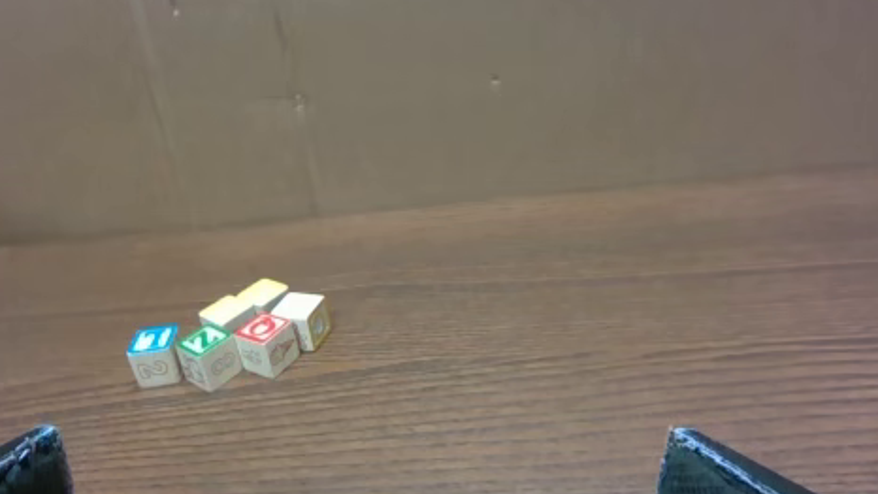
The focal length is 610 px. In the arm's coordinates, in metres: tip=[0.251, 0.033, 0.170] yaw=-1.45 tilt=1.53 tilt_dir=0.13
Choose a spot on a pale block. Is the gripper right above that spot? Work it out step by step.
Pale block: at (304, 306)
Going straight down, the gripper lands: below the picture
Error right in the picture ~ -0.070 m
Error up in the picture ~ 0.299 m
Picture right, in the arm's axes = (cos(yaw), sin(yaw)) = (cos(-1.45), sin(-1.45)) = (0.121, -0.993)
Picture up, in the arm's axes = (-sin(yaw), cos(yaw)) = (0.993, 0.121)
Move = error right * picture right + error up * picture up = -0.070 * (0.121, -0.993) + 0.299 * (0.993, 0.121) = (0.288, 0.106) m
Target = tip + move = (0.251, 0.033) + (0.288, 0.106) = (0.539, 0.139) m
Distance to move = sqrt(0.288**2 + 0.106**2) = 0.307 m
Lined up (within 0.02 m)? 0.307 >= 0.02, so no
